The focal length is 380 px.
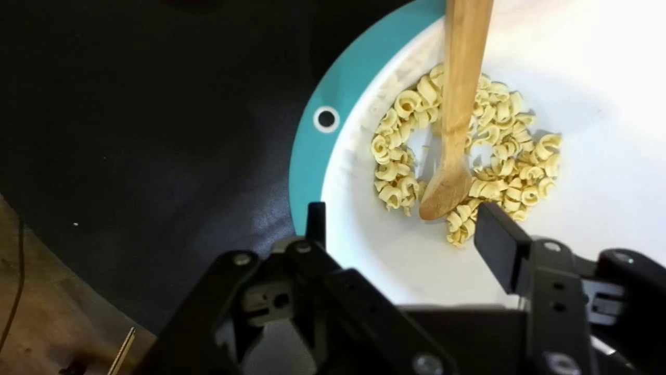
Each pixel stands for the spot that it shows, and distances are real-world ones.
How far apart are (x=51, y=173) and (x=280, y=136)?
0.228m

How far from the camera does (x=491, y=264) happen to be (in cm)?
15.3

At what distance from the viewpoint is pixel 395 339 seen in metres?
0.076

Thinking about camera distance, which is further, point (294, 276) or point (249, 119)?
point (249, 119)

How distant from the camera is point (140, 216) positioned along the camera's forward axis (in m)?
0.400

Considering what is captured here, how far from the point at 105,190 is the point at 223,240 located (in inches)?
5.02

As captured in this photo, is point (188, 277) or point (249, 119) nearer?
point (249, 119)

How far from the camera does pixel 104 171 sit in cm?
38.0

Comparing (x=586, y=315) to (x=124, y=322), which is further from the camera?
(x=124, y=322)

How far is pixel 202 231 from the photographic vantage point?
412 mm

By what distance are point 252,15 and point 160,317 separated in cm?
34.8

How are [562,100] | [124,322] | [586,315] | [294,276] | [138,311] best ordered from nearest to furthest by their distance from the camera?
[586,315], [294,276], [562,100], [138,311], [124,322]

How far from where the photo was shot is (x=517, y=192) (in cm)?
33.6

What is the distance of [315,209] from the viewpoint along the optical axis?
0.499 ft

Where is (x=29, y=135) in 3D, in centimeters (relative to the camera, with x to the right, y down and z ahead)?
(-28.9, -5.0, 36.2)

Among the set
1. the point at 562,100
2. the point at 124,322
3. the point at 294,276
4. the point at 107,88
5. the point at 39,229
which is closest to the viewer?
the point at 294,276

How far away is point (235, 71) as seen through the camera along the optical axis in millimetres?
357

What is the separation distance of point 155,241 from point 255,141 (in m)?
0.158

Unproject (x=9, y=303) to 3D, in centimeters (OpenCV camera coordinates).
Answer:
(-111.3, 39.4, 130.5)

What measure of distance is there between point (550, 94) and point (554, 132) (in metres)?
0.032

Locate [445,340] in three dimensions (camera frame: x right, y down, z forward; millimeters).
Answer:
(25, 35, 87)

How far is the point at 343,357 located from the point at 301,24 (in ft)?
1.064

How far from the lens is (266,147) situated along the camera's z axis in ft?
1.262
